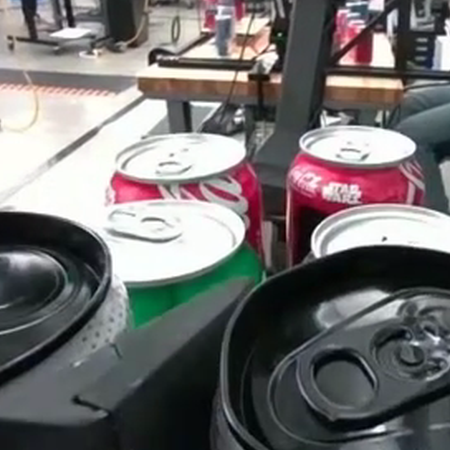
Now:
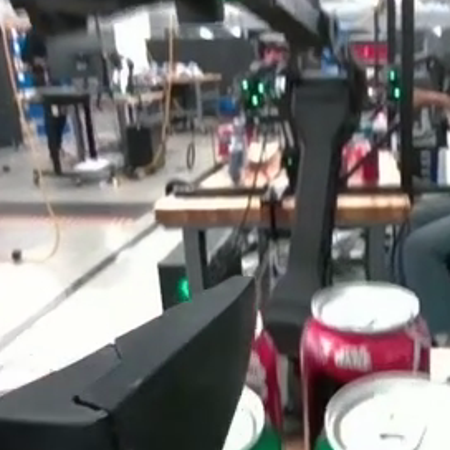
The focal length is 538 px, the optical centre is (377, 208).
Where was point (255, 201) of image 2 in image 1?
[242, 74]
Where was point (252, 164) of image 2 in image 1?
[239, 38]
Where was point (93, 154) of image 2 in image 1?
[71, 22]
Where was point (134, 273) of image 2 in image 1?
[118, 147]
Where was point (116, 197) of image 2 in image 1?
[97, 69]
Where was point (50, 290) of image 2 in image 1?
[32, 160]
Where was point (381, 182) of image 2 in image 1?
[374, 65]
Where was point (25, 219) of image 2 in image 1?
[2, 86]
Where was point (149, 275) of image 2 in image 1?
hidden
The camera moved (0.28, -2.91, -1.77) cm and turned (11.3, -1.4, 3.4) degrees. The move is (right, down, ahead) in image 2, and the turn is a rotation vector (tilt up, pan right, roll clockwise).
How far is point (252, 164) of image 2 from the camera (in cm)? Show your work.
Same point in image 1: (239, 38)
Lens distortion: small
Corrected for the turn = (239, 38) rotated by (-11.3, 1.4, -3.4) degrees = (252, 157)
Parallax in y = 157 - 164 = -7 px, too small to triangulate
Depth by eye ≈ 204.5 cm
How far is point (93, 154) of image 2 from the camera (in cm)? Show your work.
Same point in image 1: (71, 22)
Lens distortion: small
Corrected for the turn = (71, 22) rotated by (-11.3, 1.4, -3.4) degrees = (94, 153)
Parallax in x = 94 - 93 = 1 px, too small to triangulate
Depth by eye ≈ 544.9 cm
